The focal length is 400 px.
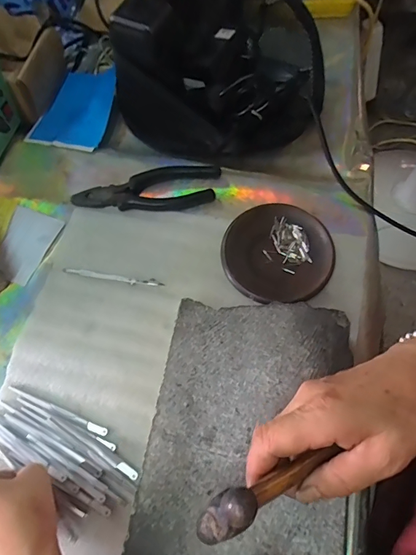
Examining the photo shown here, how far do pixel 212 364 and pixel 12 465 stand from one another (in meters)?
0.19

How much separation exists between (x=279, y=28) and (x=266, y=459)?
552 mm

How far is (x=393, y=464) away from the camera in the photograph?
22.8 centimetres

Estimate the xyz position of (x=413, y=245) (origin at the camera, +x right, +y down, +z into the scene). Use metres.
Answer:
(0.505, -0.079, 0.982)

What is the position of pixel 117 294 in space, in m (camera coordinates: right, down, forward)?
(-0.094, 0.017, 0.411)

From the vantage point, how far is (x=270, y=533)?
0.28 meters

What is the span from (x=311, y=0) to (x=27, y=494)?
70.7cm

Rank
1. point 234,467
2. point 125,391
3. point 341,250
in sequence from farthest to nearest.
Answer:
point 341,250, point 125,391, point 234,467

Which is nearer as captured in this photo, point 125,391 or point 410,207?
point 125,391

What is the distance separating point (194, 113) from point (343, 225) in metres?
0.21

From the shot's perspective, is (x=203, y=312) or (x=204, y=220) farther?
(x=204, y=220)

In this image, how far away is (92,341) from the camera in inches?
15.33

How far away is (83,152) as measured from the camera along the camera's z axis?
0.49 meters

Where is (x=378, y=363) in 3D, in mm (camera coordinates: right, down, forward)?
(111, 57, 262)

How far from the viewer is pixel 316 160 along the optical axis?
502 millimetres

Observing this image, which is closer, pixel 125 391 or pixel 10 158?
pixel 125 391

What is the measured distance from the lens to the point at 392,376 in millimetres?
245

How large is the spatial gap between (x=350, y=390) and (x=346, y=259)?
0.21 metres

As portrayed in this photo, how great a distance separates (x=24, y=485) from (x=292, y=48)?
1.943 feet

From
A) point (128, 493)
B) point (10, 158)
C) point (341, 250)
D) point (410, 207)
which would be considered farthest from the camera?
point (410, 207)

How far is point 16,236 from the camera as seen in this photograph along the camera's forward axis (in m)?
0.45

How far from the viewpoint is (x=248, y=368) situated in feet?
1.07

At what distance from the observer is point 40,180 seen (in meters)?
0.48
